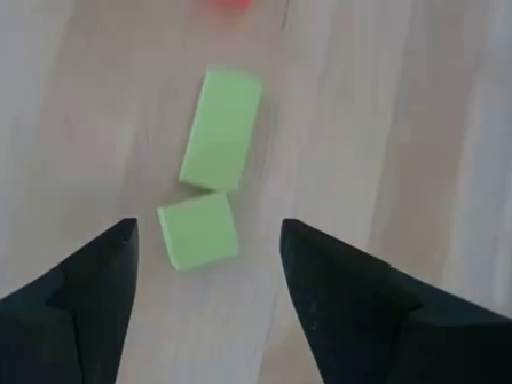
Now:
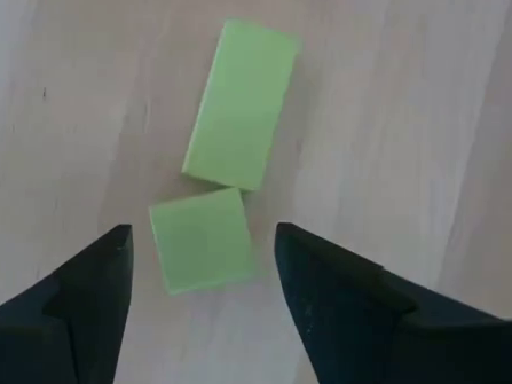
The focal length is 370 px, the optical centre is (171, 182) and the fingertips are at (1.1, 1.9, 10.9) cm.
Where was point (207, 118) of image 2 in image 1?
[198, 139]
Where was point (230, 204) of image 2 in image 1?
[219, 204]
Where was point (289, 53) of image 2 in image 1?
[256, 91]
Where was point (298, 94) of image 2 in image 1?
[262, 120]
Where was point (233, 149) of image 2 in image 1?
[217, 161]
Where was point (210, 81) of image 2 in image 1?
[198, 112]
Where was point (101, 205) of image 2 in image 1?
[115, 208]
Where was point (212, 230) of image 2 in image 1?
[207, 222]
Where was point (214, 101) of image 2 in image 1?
[203, 127]
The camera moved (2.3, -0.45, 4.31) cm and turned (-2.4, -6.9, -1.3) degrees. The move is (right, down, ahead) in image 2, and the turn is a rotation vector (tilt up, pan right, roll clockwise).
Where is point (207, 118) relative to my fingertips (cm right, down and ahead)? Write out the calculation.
Match in image 1: (198, 139)
Lens distortion: small
Corrected for the turn = (198, 139) rotated by (2.4, 6.9, 1.3) degrees = (245, 123)
Disparity in x = 245 - 207 = 38 px
Pixels from centre = 245 - 171 = 74 px
Depth = (focal length · move right - pixels from centre · move ahead) / disparity = (370 · 2.3 - 74 · 4.31) / 38 = (851 - 318.94) / 38 = 532.06 / 38 = 14.0 cm
Right of the camera = (x - centre x) · depth / focal length = (207 - 171) · 14.0 / 370 = 1.4 cm
Down from the camera = (y - centre y) · depth / focal length = (118 - 182) · 14.0 / 370 = -2.4 cm
From the fingertips = (right, down, depth) - fingertips = (1.4, -2.4, 14.0) - (1.1, 1.9, 10.9) = (0.3, -4.3, 3.1) cm
Between the fingers? no
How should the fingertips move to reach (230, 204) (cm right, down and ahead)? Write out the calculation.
Match in image 1: (219, 204)
Lens distortion: small
Corrected for the turn = (219, 204) rotated by (2.4, 6.9, 1.3) degrees = (265, 190)
Disparity in x = 265 - 230 = 35 px
Pixels from centre = 265 - 171 = 94 px
Depth = (focal length · move right - pixels from centre · move ahead) / disparity = (370 · 2.3 - 94 · 4.31) / 35 = (851 - 405.14) / 35 = 445.86 / 35 = 12.7 cm
Right of the camera = (x - centre x) · depth / focal length = (230 - 171) · 12.7 / 370 = 2.0 cm
Down from the camera = (y - centre y) · depth / focal length = (204 - 182) · 12.7 / 370 = 0.8 cm
From the fingertips = (right, down, depth) - fingertips = (2.0, 0.8, 12.7) - (1.1, 1.9, 10.9) = (0.9, -1.1, 1.8) cm
Between the fingers? no
